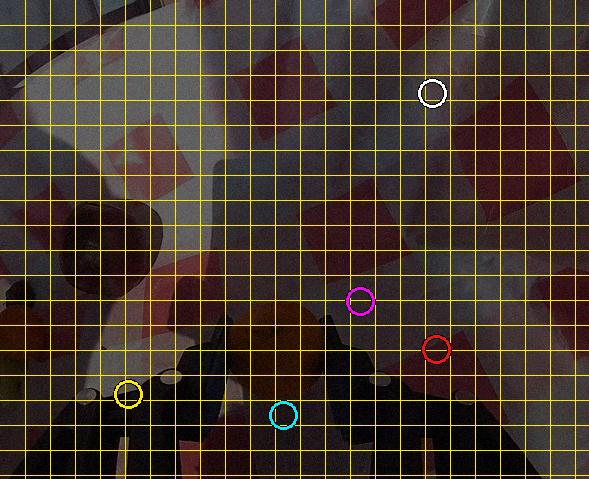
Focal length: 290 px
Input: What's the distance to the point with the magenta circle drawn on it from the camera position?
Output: 14.5 cm
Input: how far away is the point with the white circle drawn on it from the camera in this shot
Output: 12.8 cm
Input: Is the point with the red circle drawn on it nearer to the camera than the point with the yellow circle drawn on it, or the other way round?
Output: the point with the yellow circle drawn on it
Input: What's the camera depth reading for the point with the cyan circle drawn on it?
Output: 10.9 cm
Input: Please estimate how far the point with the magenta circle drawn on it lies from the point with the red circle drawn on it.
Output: 4.7 cm
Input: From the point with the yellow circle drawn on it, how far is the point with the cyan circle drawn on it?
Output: 6.9 cm
